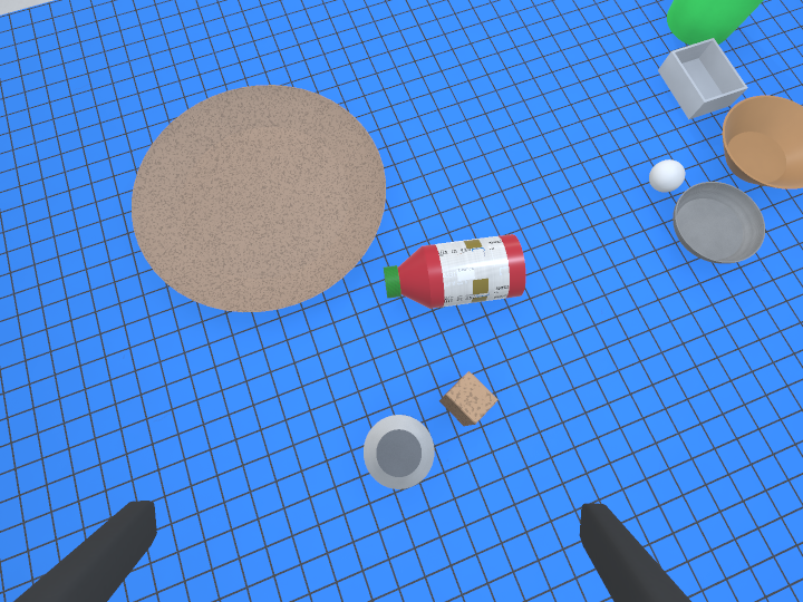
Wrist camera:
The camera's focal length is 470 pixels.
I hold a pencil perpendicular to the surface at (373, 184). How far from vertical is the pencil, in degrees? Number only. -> 26
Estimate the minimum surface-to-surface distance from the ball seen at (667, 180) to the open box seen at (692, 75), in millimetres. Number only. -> 78
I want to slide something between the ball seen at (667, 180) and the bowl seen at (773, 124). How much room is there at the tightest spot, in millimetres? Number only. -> 44
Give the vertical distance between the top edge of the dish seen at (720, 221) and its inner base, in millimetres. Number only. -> 17
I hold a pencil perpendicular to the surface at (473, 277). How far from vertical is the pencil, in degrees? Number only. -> 29
